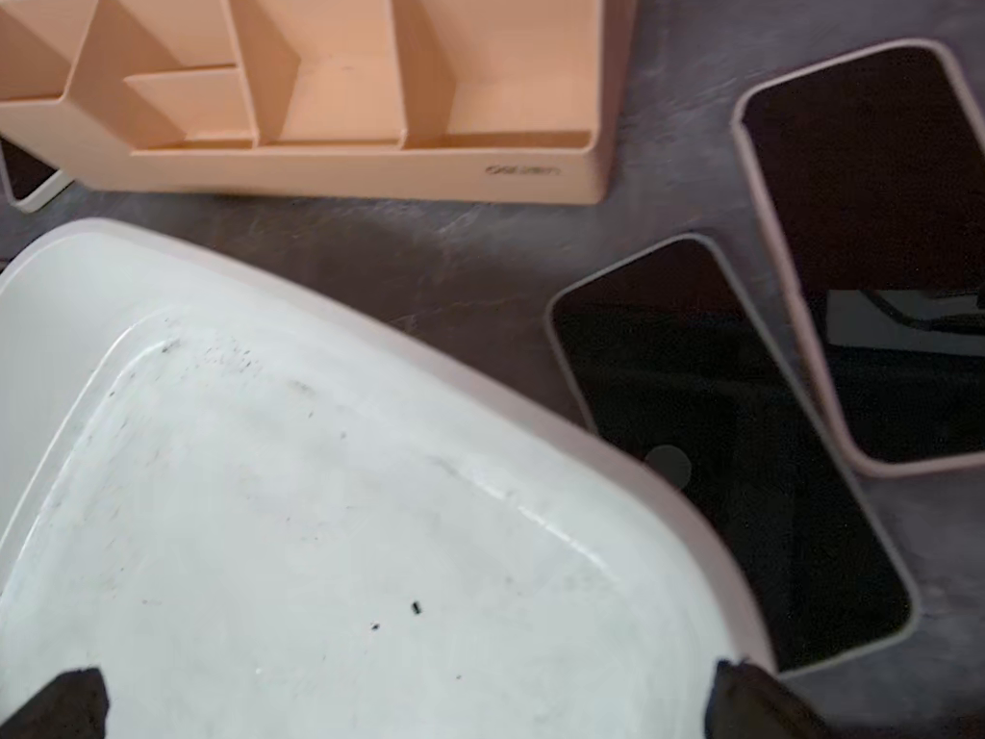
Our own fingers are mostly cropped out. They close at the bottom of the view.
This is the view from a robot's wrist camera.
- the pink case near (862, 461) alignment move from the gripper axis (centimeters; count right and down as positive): (+15.6, +4.5)
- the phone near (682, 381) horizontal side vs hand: right
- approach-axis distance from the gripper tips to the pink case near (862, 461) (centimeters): 11.8
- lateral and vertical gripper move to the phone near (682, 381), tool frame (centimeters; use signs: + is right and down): (+10.8, +3.7)
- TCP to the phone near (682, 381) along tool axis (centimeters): 15.5
